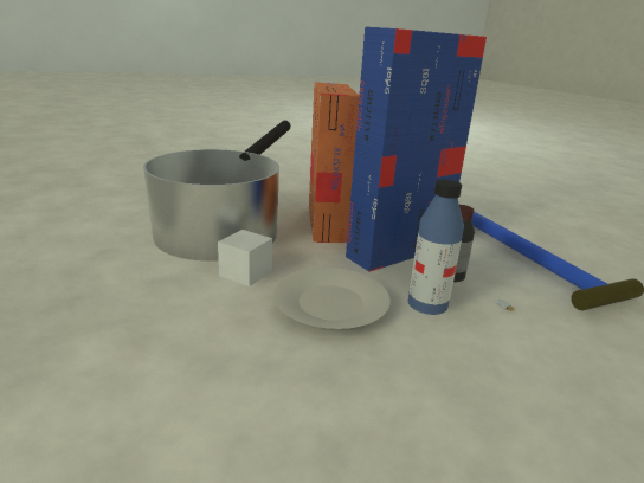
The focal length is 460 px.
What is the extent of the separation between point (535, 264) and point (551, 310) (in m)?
0.14

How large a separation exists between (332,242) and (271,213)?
0.11 metres

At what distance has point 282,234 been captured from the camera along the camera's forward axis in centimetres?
77.0

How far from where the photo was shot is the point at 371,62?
0.58 meters

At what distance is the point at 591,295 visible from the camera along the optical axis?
58.8 centimetres

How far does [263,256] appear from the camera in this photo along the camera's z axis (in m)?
0.62

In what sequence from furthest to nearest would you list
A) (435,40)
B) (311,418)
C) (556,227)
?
(556,227)
(435,40)
(311,418)

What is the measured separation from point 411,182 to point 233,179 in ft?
1.08

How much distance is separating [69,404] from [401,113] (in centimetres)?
48.0

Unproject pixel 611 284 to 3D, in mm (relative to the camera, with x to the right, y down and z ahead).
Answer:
(394, 59, 614)

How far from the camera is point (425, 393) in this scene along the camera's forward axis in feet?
1.46

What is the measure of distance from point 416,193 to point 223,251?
0.28 m

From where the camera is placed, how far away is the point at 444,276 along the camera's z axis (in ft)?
1.80

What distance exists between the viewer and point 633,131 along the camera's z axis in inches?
78.88

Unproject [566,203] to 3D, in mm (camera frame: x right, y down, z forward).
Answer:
(548, -87, 1016)

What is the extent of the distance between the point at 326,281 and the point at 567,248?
17.88 inches

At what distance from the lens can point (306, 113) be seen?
6.263 ft

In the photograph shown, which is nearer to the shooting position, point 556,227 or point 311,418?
point 311,418

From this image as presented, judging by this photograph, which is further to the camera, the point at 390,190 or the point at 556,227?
the point at 556,227

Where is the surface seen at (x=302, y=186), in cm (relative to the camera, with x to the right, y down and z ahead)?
(-4.3, -12.1, 101.4)

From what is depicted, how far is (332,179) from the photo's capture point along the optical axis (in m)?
0.71

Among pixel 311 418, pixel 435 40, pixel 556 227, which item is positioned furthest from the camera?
pixel 556 227
